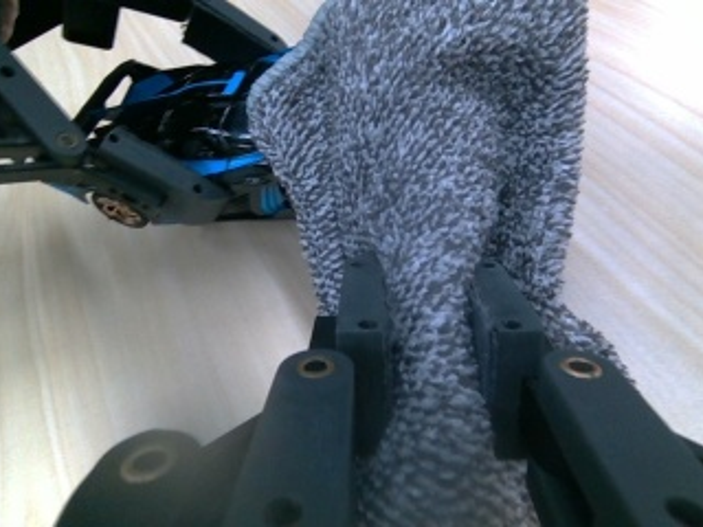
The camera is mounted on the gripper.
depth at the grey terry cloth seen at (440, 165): 102 mm
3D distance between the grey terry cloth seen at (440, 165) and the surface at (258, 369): 117 mm
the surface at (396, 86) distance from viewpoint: 106 mm
